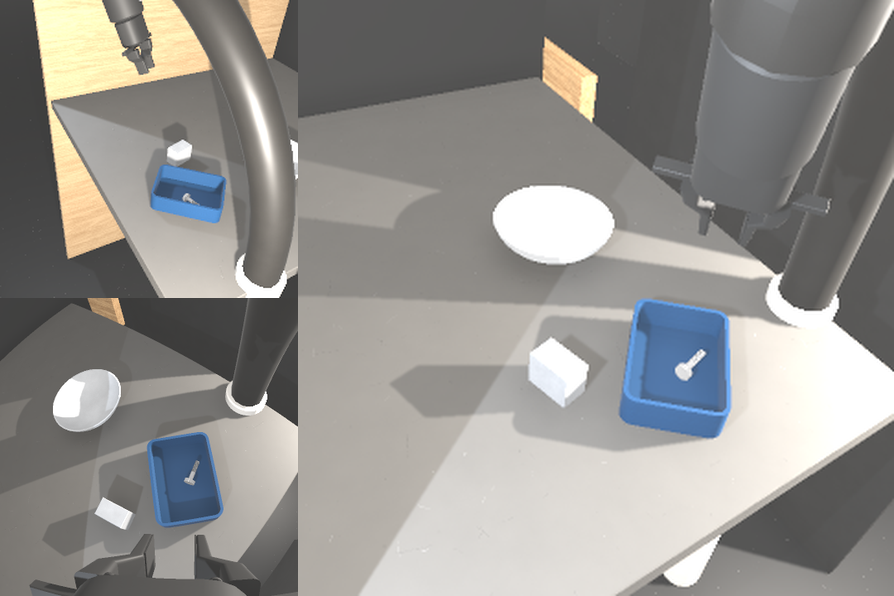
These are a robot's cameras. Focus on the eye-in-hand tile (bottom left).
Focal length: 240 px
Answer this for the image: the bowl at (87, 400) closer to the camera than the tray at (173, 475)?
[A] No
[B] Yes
A
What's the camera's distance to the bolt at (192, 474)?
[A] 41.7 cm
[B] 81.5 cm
A
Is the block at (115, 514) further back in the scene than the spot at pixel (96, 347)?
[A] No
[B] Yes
A
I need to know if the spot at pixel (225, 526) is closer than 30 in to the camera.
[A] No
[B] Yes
B
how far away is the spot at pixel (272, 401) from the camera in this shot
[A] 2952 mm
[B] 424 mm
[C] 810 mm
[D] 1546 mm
C
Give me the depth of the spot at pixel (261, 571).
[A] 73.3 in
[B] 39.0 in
B
